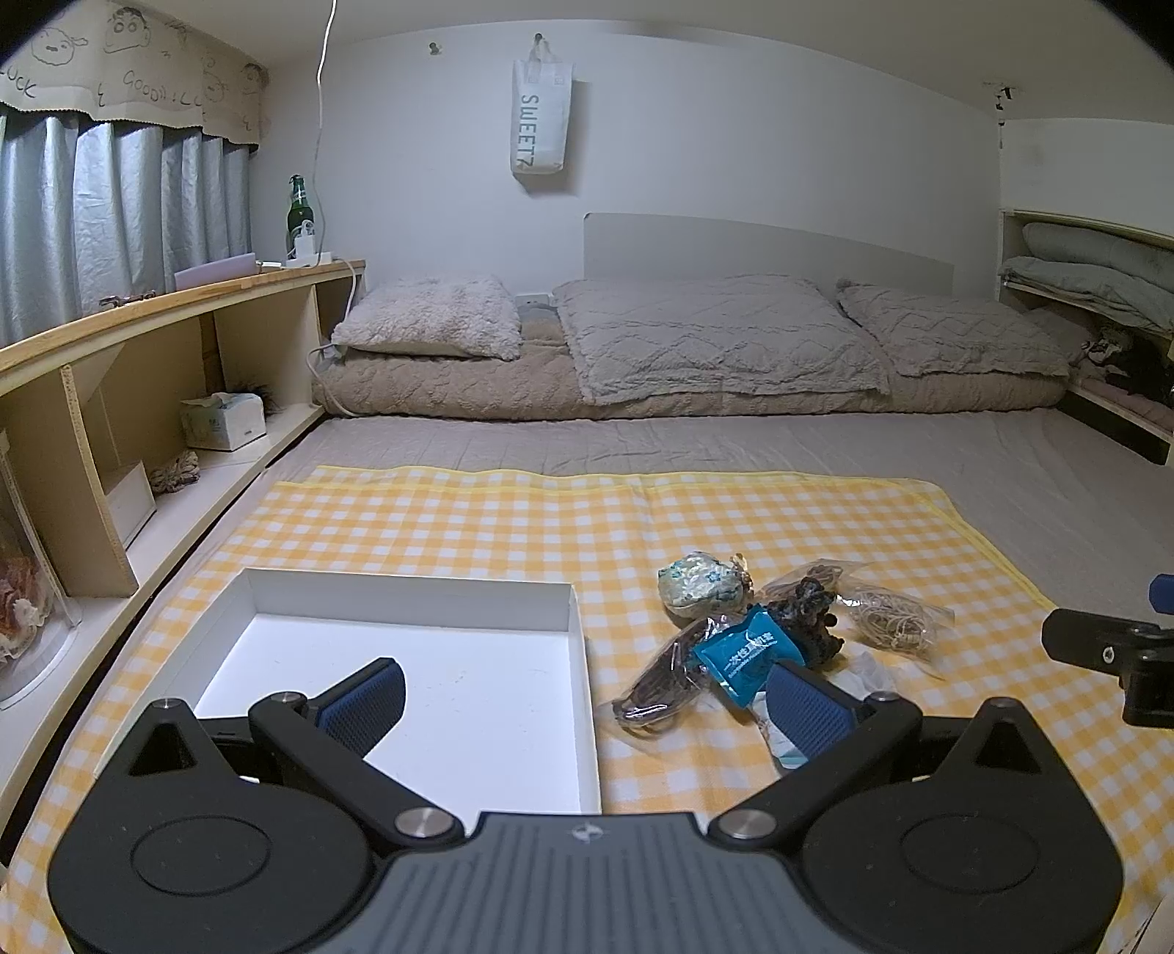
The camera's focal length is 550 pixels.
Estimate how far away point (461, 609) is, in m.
0.461
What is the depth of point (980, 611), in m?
0.476
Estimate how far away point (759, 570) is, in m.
0.565
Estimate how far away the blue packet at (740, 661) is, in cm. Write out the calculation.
True size ≈ 6.3 cm
Edges: (715, 680), (783, 631)
Size in the image = √((783 − 715)² + (680 − 631)²) = 84 px
Depth = focal length × true size ÷ size in the image = 550 × 6.3 ÷ 84 = 41.2 cm
